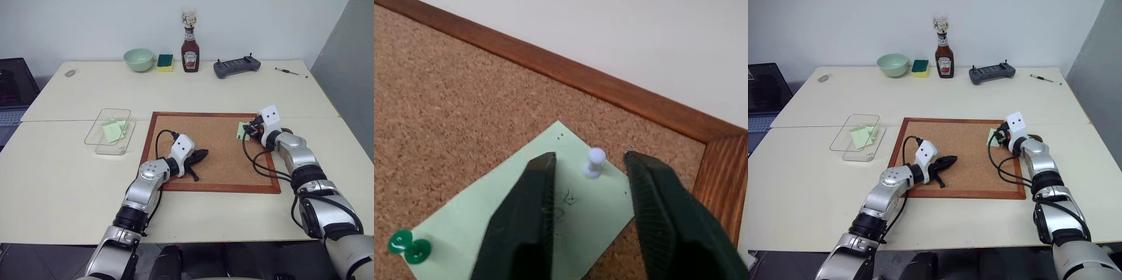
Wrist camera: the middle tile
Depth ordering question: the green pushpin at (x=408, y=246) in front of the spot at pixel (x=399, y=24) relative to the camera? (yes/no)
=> yes
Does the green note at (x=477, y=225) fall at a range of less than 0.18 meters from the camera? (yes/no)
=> yes
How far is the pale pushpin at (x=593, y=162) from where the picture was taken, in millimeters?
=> approx. 98 millimeters
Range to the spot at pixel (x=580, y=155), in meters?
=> approx. 0.111 meters
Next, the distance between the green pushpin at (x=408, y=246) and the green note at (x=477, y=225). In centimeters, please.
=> approx. 2.1 centimeters
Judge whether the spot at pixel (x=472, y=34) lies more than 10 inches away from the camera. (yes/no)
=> no
